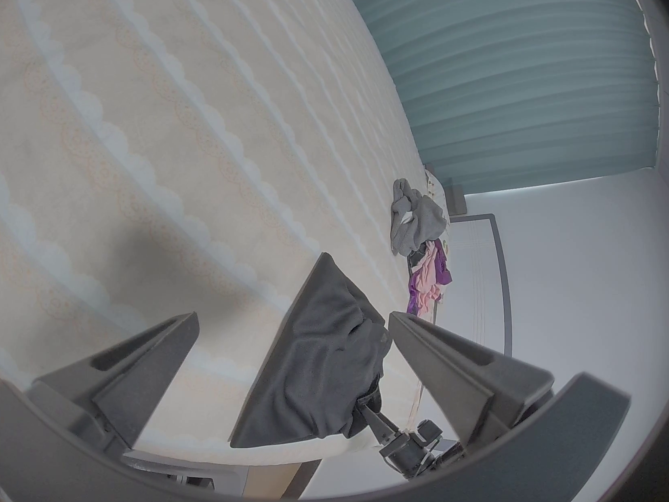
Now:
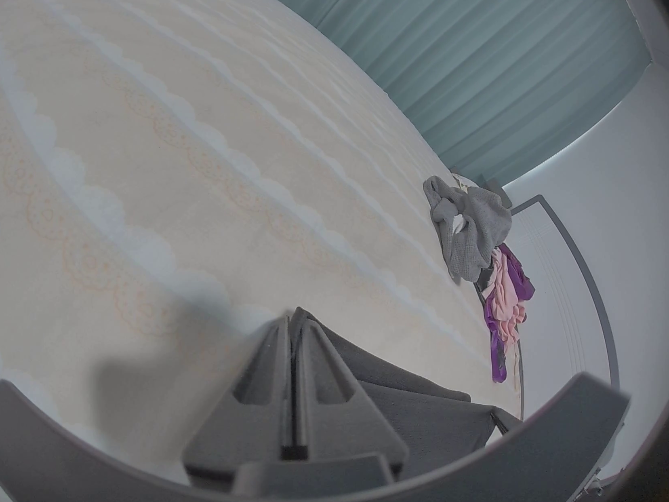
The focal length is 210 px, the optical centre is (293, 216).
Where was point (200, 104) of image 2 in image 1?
[297, 130]
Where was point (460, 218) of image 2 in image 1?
[410, 214]
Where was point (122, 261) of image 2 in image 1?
[280, 216]
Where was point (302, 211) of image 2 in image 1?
[331, 199]
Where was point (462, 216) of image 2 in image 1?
[412, 213]
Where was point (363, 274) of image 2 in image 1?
[348, 233]
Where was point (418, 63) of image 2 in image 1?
[433, 66]
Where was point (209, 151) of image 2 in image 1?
[302, 165]
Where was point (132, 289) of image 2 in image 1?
[283, 227]
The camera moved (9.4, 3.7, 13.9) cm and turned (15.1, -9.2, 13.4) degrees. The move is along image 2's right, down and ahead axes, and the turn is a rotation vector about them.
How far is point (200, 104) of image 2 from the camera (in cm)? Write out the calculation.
Match in image 1: (297, 130)
Lens distortion: too large to triangulate
Estimated depth ~ 12.9 cm
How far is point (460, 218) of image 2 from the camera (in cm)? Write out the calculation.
Match in image 1: (410, 214)
Lens distortion: too large to triangulate
Estimated depth ~ 30.3 cm
